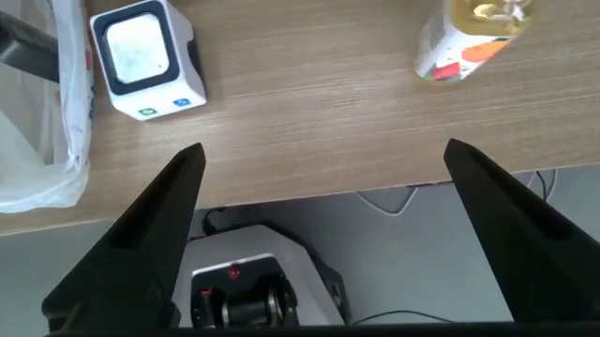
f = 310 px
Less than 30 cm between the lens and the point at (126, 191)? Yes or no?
No.
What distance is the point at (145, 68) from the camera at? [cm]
33.6 cm.
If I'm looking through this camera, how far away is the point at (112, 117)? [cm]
40.0 cm.
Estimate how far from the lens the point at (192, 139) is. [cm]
38.7 cm.
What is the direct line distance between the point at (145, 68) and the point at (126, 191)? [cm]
15.9 cm.
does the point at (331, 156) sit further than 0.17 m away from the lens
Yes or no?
Yes.
